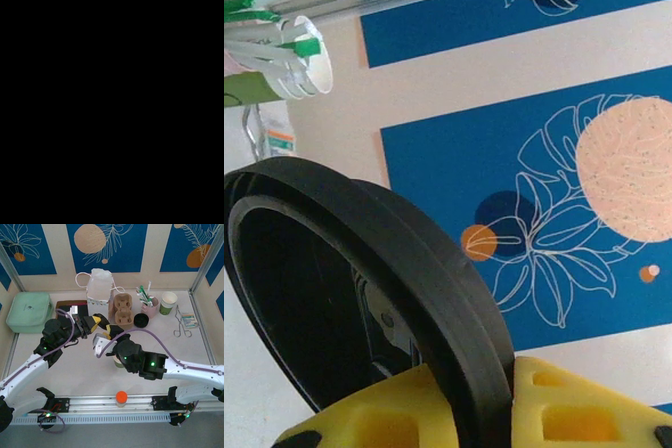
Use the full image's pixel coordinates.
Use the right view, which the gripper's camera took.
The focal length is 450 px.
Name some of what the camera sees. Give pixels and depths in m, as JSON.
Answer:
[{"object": "black lid", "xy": [389, 238], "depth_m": 0.072}]

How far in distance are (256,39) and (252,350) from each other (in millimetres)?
348

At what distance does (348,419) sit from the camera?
6.9 centimetres

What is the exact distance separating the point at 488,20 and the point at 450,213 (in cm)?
34.2

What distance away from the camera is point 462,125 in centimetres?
77.0

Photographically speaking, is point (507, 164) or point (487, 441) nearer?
point (487, 441)

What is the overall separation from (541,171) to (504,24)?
10.42 inches

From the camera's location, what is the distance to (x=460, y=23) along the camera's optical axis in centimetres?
77.6

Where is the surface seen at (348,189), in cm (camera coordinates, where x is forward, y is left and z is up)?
(7.8, 1.7, 0.6)

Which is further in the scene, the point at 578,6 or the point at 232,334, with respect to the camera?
the point at 578,6

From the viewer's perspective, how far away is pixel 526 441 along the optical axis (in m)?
0.06

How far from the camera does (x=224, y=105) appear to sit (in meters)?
0.54

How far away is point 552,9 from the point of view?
75.0 cm

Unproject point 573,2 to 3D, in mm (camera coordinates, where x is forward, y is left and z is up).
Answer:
(744, -215, 381)

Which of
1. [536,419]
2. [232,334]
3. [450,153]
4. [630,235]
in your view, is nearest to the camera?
[536,419]

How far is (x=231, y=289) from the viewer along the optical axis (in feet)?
1.72

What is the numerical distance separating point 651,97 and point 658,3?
0.529 feet

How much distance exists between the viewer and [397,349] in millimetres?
123
